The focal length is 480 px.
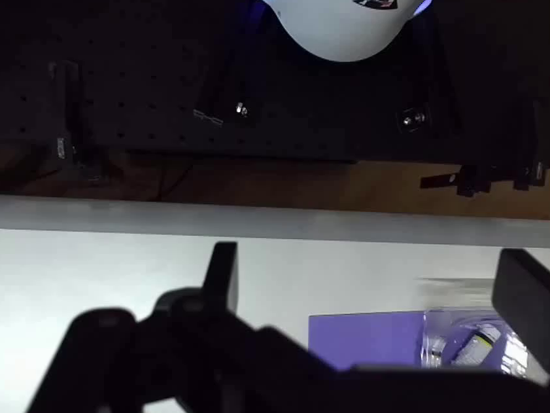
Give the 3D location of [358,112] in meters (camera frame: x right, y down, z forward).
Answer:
(0.099, -0.112, 0.572)

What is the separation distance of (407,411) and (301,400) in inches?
0.68

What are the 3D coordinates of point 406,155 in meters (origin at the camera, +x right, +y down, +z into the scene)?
(0.160, -0.062, 0.582)

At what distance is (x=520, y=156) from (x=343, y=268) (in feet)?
0.884

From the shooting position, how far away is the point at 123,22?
532 mm

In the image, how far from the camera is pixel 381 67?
57.5 cm

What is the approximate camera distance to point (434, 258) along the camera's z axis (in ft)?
1.886

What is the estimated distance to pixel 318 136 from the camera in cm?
56.6

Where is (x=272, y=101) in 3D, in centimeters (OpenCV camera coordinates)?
(-0.3, -12.1, 55.7)

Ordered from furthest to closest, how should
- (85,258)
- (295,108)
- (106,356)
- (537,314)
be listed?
(295,108) → (85,258) → (537,314) → (106,356)

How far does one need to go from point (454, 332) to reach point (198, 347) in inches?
21.46

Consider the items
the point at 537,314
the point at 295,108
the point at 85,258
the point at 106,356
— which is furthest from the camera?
the point at 295,108

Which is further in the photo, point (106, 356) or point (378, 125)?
point (378, 125)

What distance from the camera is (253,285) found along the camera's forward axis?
54.0 cm

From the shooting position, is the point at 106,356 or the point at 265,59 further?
the point at 265,59

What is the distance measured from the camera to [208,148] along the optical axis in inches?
21.56

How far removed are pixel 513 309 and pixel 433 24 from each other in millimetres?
514

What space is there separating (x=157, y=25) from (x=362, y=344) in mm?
433

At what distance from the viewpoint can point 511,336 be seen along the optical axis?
1.917 feet

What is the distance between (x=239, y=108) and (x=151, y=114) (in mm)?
99

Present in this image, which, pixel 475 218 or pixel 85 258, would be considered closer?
pixel 85 258

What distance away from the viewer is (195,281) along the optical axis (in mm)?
531

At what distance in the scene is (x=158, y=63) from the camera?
53.8cm
